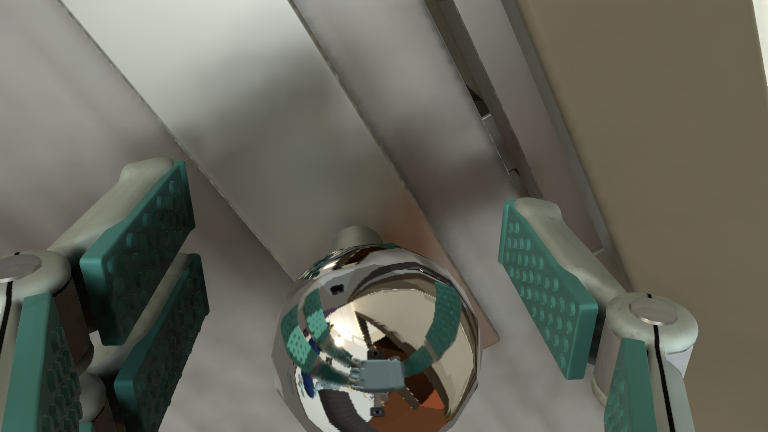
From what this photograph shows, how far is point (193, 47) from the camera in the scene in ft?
0.480

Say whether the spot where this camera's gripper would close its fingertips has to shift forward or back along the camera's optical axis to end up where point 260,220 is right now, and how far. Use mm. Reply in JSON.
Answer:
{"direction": "forward", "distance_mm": 42}

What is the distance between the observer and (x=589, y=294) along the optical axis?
104mm

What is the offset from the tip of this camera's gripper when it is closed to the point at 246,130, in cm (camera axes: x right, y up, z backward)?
(-3.2, 3.6, -2.7)

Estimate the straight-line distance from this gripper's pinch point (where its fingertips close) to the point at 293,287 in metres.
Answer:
0.017

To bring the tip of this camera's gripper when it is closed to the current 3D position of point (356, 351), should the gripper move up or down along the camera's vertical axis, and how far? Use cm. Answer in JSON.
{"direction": "down", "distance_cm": 1.8}

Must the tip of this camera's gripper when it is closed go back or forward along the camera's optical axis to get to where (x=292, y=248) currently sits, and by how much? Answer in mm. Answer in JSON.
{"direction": "forward", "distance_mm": 48}

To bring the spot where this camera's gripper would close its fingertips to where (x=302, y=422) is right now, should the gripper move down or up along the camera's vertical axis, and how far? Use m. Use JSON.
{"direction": "down", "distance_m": 0.036}

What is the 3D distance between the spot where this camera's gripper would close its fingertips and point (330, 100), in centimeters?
5.2

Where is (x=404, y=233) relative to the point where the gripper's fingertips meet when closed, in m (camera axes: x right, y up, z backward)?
(0.014, 0.005, -0.052)

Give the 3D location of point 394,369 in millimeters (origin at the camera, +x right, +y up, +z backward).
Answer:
(2, -32, -116)

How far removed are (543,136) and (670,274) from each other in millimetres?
63

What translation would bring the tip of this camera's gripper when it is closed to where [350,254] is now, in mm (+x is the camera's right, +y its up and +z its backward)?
(-1, 2, -1)

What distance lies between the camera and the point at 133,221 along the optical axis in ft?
0.337

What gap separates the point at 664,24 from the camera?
13.6 centimetres

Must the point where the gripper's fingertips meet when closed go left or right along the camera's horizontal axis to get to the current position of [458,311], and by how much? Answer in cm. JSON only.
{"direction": "right", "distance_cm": 2.5}

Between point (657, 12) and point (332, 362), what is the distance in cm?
11.3

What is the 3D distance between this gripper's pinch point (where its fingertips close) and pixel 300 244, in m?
0.052

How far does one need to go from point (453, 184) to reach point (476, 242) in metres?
0.025

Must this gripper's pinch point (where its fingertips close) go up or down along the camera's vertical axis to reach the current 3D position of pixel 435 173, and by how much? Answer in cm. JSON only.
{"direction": "up", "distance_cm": 2.5}
